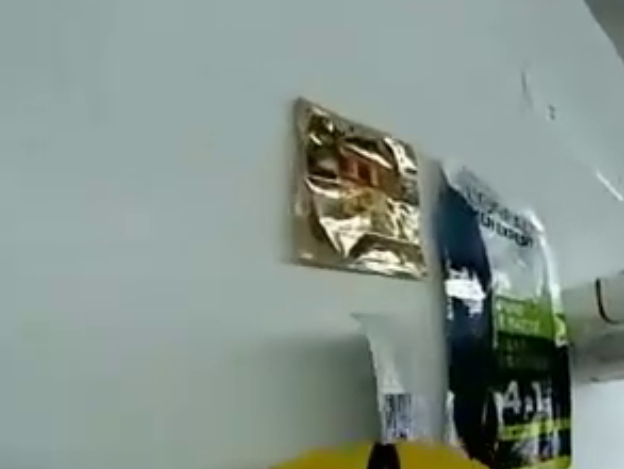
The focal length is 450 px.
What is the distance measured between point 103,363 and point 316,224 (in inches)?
3.28

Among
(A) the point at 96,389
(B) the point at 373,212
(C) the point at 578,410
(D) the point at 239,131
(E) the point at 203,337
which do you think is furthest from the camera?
(C) the point at 578,410

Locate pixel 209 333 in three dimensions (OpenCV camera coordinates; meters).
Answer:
(-0.029, 0.028, 0.123)

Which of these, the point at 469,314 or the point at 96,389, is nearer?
the point at 96,389

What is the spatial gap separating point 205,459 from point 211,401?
16 mm

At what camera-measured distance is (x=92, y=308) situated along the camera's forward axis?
10.5 centimetres

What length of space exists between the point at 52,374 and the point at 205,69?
0.350ft

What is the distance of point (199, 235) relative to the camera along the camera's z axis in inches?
5.09

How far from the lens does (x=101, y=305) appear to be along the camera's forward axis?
0.107 meters

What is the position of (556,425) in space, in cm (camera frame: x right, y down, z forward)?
(13.0, 10.5, 20.2)

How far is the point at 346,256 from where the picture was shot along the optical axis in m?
0.158

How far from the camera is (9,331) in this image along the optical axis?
9.0cm

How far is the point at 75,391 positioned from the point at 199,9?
0.435ft

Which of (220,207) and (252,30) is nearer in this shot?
(220,207)

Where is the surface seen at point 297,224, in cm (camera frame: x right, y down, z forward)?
(-0.5, -0.3, 15.0)

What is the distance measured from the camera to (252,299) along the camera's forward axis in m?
0.134

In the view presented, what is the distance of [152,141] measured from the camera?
0.417 ft

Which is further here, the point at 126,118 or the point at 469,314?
the point at 469,314

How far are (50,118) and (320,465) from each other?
115 mm

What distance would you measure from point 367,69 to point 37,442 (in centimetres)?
19.3

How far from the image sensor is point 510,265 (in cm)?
22.0

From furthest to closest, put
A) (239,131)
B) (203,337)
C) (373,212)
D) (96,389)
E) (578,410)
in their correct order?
(578,410), (373,212), (239,131), (203,337), (96,389)

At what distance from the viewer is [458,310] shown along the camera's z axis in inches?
7.25
